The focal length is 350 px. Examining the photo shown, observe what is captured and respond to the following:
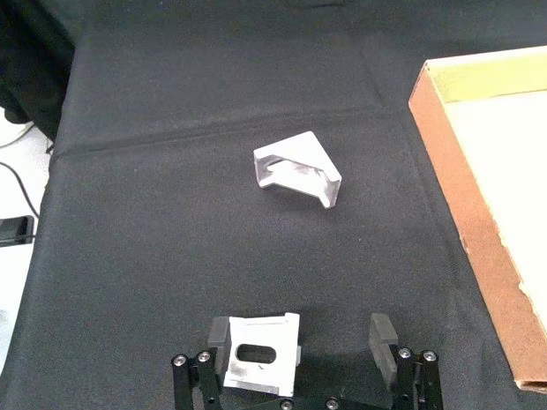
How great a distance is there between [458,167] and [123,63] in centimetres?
27.5

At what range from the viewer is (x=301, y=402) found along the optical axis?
11.0 centimetres

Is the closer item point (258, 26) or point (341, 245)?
point (341, 245)

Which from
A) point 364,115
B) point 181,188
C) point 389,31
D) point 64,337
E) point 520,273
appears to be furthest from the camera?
point 389,31

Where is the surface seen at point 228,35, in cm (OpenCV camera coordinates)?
(-4.0, -15.1, 30.7)

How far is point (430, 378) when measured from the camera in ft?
0.404

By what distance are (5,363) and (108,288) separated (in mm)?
67

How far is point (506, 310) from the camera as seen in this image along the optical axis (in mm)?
182

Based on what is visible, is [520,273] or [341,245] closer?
[520,273]

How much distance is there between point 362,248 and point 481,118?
142 mm

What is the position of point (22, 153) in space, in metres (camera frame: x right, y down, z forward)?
(-0.811, -0.165, 1.115)

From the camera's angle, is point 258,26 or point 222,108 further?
point 258,26

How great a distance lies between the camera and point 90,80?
0.290 meters

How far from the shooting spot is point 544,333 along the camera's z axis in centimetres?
15.8

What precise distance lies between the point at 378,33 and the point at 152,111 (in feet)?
0.672

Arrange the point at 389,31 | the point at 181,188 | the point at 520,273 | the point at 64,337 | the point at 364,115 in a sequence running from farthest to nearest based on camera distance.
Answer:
the point at 389,31 > the point at 364,115 > the point at 181,188 > the point at 64,337 > the point at 520,273

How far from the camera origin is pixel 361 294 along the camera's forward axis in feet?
0.673

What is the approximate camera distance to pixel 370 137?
10.01 inches

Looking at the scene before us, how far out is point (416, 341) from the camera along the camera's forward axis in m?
0.192

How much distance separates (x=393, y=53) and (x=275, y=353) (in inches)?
9.98

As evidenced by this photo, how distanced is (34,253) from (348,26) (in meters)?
0.304

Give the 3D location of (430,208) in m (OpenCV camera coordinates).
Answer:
(0.104, 0.002, 0.227)

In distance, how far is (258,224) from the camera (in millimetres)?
227
